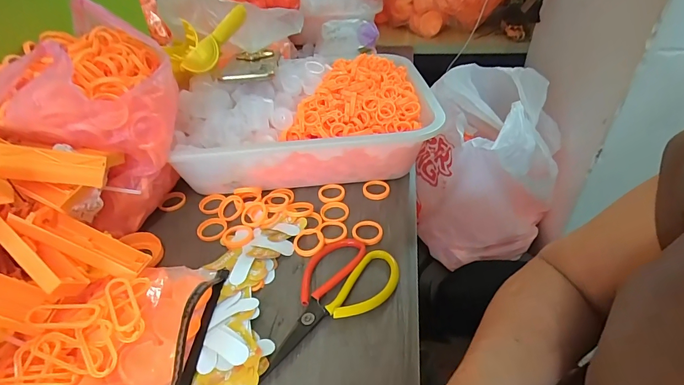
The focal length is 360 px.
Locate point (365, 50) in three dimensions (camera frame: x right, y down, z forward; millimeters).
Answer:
(57, -335, 853)

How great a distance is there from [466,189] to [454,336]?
0.242 m

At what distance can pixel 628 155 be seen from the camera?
520 mm

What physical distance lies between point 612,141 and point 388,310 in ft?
1.439

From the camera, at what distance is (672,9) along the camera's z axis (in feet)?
1.371

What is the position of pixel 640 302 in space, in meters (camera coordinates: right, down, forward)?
(0.164, 0.060, 0.198)

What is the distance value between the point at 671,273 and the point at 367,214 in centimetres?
28.9

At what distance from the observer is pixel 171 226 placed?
0.449 m

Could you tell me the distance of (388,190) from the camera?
47.1 centimetres

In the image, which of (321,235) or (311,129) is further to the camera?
(311,129)

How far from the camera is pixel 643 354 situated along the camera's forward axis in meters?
0.186

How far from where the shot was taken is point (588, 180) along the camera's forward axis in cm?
56.5

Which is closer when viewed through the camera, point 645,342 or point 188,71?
point 645,342

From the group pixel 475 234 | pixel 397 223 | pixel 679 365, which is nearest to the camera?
pixel 679 365

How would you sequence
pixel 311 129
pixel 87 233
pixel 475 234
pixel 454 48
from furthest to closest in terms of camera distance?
1. pixel 454 48
2. pixel 475 234
3. pixel 311 129
4. pixel 87 233

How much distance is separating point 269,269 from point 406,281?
0.470 feet

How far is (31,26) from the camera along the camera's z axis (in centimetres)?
45.3

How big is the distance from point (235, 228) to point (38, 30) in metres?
0.359

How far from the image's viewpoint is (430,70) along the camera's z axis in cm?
87.8

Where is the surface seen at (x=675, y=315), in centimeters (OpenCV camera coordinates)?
(16.6, 6.1, 18.0)

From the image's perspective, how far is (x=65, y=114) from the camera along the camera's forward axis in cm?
33.6

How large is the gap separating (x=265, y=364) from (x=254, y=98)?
0.323 metres

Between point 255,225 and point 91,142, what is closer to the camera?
point 91,142
